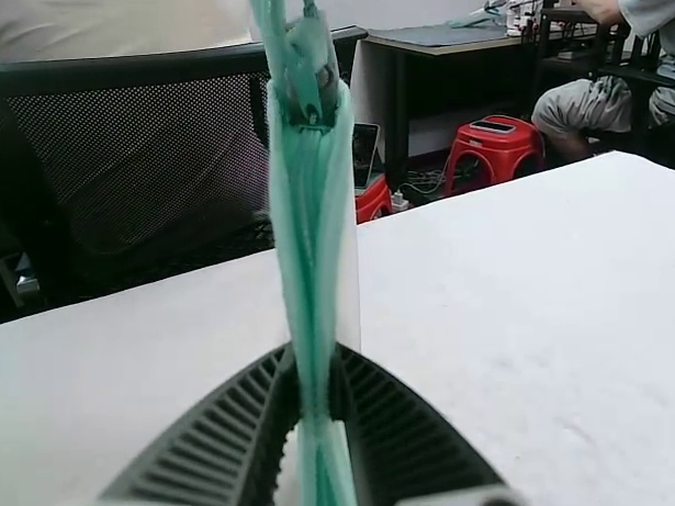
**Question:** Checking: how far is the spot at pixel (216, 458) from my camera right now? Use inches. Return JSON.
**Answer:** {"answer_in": 3.7}

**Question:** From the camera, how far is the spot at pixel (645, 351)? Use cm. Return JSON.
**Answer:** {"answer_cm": 35.3}

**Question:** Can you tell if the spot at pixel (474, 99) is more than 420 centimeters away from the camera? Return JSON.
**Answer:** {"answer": false}

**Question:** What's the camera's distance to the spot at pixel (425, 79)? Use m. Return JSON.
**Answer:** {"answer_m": 2.322}

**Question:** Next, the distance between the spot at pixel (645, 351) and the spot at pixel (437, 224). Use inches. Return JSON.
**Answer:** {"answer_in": 8.4}

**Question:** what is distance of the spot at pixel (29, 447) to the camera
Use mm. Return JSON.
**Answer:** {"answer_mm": 324}

